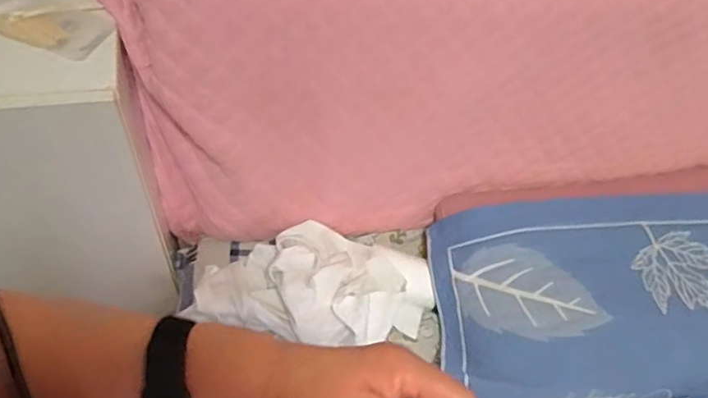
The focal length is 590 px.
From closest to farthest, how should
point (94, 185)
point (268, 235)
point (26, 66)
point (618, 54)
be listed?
1. point (26, 66)
2. point (94, 185)
3. point (618, 54)
4. point (268, 235)

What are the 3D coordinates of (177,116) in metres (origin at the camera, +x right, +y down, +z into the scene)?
(-0.244, -0.113, 0.826)

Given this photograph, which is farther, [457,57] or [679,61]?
[679,61]

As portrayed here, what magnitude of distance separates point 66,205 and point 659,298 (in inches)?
35.80

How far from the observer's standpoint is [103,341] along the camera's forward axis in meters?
0.35

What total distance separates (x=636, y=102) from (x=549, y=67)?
0.631 ft

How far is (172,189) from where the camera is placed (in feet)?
3.19

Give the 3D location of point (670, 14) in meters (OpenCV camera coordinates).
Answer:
(0.440, -0.255, 0.845)

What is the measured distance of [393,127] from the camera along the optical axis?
0.90 m

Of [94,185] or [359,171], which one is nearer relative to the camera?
[94,185]

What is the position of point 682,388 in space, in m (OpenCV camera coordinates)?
(0.523, 0.303, 0.921)

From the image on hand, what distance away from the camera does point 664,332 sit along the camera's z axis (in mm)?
930

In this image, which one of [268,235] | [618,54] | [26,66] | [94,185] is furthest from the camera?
[268,235]

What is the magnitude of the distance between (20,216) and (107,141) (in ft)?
0.55

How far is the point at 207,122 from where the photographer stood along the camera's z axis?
824mm

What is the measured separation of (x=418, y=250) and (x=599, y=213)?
1.026ft

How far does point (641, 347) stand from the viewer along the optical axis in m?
0.91

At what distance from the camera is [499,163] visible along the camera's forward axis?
3.338 ft

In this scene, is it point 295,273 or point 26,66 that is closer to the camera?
point 26,66

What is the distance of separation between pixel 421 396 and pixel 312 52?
0.54 meters

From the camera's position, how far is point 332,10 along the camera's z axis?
0.74 meters

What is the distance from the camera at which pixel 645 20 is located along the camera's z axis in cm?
84.6

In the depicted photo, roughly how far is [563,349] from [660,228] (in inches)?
11.64
